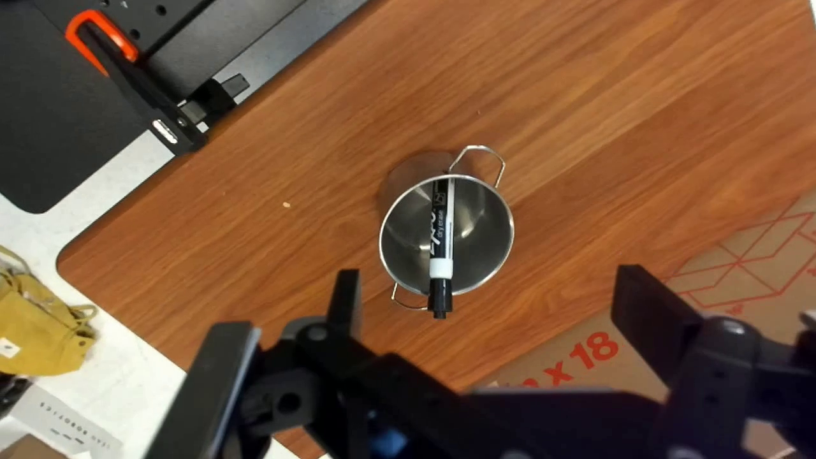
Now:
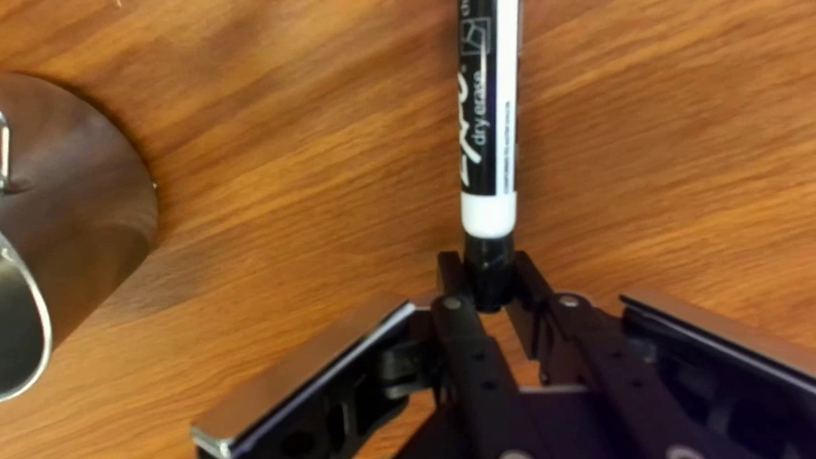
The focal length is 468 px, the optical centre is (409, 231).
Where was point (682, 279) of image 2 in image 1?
[728, 175]
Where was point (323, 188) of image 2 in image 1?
[563, 173]
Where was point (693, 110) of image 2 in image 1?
[719, 100]
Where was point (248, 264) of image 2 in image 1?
[525, 221]
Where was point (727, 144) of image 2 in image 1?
[735, 111]
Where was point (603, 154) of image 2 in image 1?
[685, 127]
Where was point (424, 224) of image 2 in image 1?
[609, 179]
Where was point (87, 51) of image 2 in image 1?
[462, 137]
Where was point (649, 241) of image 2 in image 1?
[711, 160]
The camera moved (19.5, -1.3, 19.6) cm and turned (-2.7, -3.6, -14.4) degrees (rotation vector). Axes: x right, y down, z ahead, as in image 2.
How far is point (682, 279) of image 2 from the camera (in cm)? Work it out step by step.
In image 1: (728, 175)
Lens distortion: small
Corrected for the turn = (728, 175) rotated by (2.7, 3.6, 14.4) degrees = (781, 239)
Shift in x = 781 - 682 = 99 px
Pixels from centre = 781 - 409 = 372 px
Depth = (focal length · move right - pixels from centre · move ahead) / shift = (468 · 19.5 - 372 · 19.6) / 99 = (9126 - 7291.2) / 99 = 1834.8 / 99 = 18.5 cm
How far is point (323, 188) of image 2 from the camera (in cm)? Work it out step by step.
In image 1: (563, 173)
Lens distortion: small
Corrected for the turn = (563, 173) rotated by (2.7, 3.6, 14.4) degrees = (610, 194)
Shift in x = 610 - 323 = 287 px
Pixels from centre = 610 - 409 = 201 px
Depth = (focal length · move right - pixels from centre · move ahead) / shift = (468 · 19.5 - 201 · 19.6) / 287 = (9126 - 3939.6) / 287 = 5186.4 / 287 = 18.1 cm
